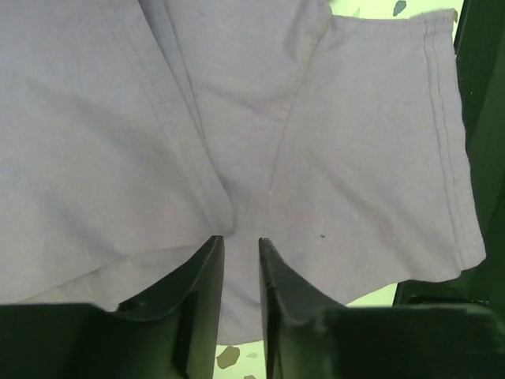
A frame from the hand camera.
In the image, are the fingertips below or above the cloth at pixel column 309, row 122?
below
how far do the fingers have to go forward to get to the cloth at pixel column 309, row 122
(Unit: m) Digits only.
0.095
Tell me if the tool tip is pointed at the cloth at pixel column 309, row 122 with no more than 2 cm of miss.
no
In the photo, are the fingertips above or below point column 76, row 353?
above
